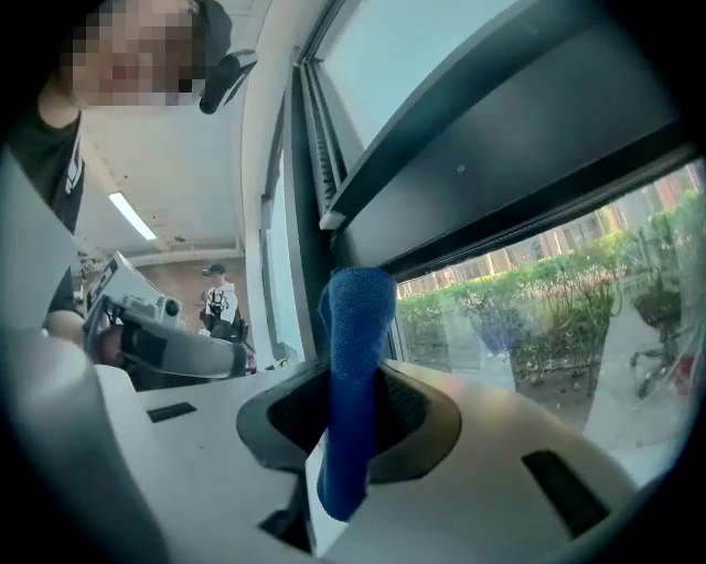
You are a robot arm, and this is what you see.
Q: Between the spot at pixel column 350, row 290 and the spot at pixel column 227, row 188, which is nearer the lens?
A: the spot at pixel column 350, row 290
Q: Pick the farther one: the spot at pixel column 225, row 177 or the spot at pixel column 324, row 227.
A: the spot at pixel column 225, row 177
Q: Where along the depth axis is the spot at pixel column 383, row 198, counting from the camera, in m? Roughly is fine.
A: 0.14 m
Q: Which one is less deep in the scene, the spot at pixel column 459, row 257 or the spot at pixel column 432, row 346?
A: the spot at pixel column 459, row 257
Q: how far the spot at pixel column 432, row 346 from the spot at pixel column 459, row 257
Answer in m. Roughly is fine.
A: 0.13 m
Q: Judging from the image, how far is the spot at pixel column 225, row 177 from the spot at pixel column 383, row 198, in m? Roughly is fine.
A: 2.84 m
